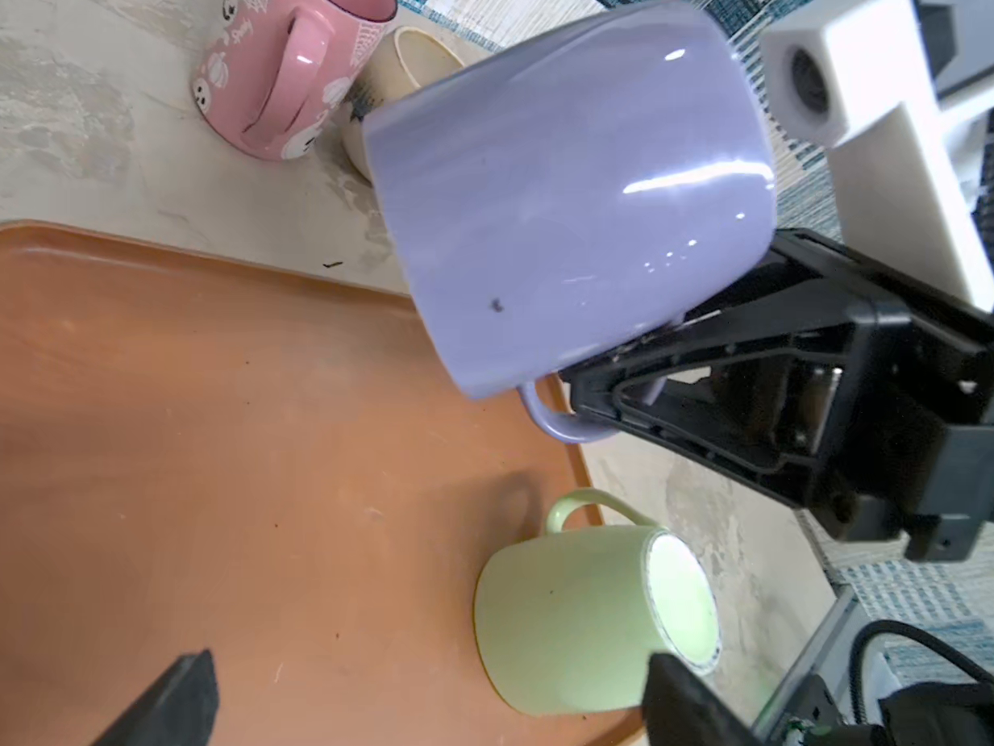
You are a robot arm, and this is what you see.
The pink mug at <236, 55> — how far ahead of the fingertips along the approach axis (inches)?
The pink mug at <236, 55> lies ahead of the gripper tips, along the gripper axis, by 11.1 inches.
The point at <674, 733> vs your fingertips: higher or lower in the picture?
The point at <674, 733> is lower in the picture.
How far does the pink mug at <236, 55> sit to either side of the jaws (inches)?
Lining my fingers up with the pink mug at <236, 55> takes a sideways move of 4.2 inches left.
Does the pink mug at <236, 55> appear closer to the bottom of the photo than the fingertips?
No.
